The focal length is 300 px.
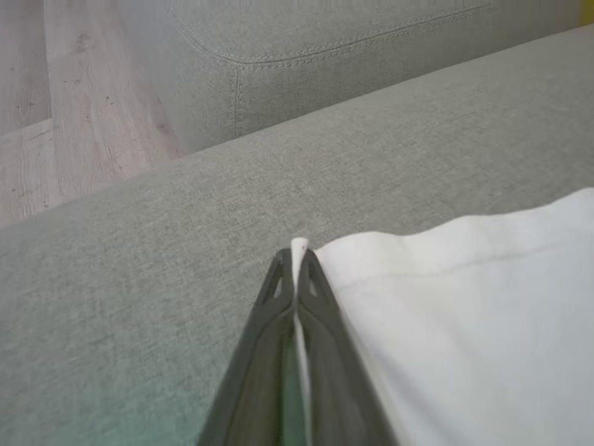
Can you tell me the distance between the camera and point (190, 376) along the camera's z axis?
0.279 feet

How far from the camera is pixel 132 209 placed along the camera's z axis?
144 millimetres

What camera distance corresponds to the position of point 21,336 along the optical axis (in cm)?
9.6

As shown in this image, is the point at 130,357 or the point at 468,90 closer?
the point at 130,357

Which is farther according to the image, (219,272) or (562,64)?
(562,64)

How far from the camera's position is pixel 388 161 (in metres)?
0.137

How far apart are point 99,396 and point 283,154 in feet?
0.383

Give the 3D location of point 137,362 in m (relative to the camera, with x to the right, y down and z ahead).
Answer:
(-0.049, 0.042, 0.088)

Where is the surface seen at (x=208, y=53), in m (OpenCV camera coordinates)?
(-0.081, -0.155, 0.280)

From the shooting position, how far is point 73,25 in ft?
3.371

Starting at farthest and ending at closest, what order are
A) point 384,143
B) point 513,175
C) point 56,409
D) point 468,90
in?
point 468,90 → point 384,143 → point 513,175 → point 56,409

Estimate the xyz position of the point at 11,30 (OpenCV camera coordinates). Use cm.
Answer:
(-101.9, -69.1, 103.3)

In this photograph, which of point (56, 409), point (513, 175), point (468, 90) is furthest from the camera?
point (468, 90)

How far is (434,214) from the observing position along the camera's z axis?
0.115 m

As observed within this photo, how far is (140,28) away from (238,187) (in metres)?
0.416

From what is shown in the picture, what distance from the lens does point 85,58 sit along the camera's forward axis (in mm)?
901

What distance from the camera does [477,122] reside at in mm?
151

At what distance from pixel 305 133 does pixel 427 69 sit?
0.787ft

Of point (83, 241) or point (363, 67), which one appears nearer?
point (83, 241)

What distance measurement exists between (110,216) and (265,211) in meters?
0.078

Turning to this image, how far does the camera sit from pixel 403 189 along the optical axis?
125mm

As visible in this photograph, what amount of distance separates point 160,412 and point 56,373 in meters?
0.038
